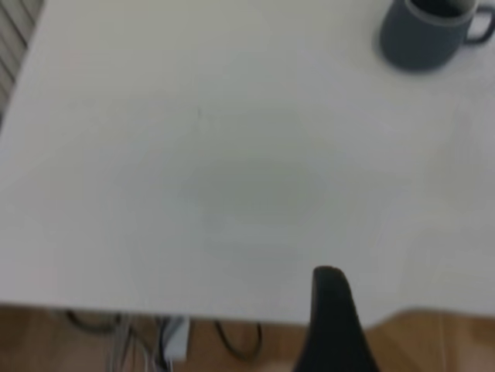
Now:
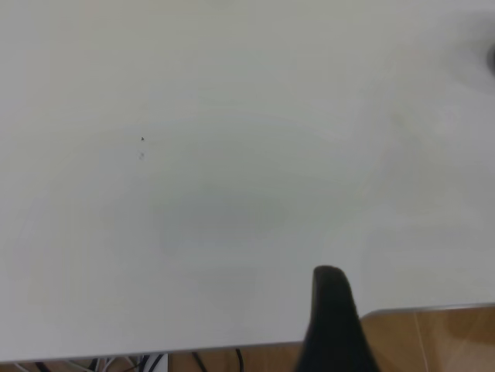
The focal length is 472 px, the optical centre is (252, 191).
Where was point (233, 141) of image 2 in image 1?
[288, 117]
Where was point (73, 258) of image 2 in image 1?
[120, 213]
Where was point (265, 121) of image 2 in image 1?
[323, 100]
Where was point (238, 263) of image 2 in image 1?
[279, 240]
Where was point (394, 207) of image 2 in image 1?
[446, 205]
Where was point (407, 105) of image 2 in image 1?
[474, 101]
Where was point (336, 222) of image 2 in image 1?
[383, 212]
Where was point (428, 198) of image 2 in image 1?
[482, 200]
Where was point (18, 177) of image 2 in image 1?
[75, 127]
